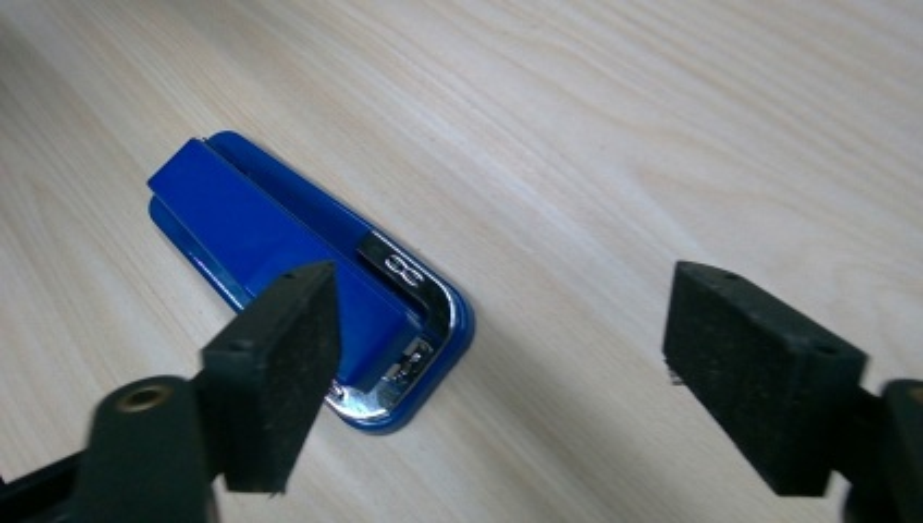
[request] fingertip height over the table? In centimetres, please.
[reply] I'd estimate 6 cm.
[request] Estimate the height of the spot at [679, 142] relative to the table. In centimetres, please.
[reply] Its height is 0 cm.
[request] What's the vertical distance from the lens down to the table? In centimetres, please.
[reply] It's 17 cm up.
